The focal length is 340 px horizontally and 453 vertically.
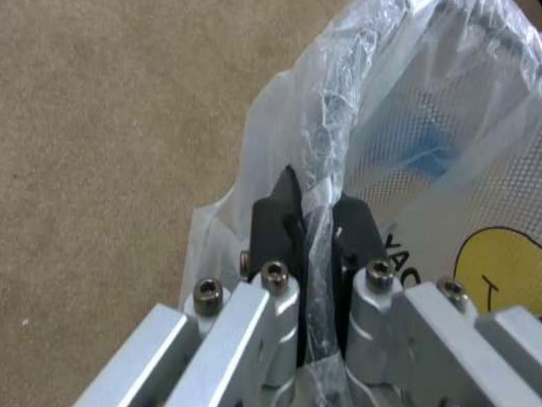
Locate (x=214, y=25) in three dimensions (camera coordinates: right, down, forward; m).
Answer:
(-0.086, -0.206, 0.507)

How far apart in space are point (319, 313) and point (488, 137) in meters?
0.158

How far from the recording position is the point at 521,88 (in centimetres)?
17.5

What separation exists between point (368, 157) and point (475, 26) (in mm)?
79

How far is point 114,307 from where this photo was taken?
0.362m

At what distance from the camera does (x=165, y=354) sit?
0.245 feet

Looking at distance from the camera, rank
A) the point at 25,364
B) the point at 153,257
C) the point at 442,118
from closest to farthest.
1. the point at 442,118
2. the point at 25,364
3. the point at 153,257

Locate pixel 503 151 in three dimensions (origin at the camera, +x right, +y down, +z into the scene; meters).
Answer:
(0.142, -0.024, 0.197)

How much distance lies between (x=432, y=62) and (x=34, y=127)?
395mm

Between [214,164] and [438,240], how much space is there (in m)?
0.301

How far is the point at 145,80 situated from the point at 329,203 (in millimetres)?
389

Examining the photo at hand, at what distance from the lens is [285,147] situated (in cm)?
14.2

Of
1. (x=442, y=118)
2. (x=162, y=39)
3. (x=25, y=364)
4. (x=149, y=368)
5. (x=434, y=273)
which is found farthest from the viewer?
(x=162, y=39)

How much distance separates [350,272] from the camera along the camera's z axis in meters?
0.099

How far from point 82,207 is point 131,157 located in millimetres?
71

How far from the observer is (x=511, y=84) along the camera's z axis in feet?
0.575

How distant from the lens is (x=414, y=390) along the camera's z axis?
0.083 meters

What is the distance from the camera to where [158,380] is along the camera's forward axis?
0.239 ft

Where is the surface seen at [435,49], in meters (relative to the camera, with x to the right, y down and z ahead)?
(0.086, -0.060, 0.169)

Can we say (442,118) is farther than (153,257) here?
No

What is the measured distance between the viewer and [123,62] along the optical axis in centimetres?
42.6

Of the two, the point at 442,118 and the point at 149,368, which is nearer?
the point at 149,368

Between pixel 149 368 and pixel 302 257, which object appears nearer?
pixel 149 368
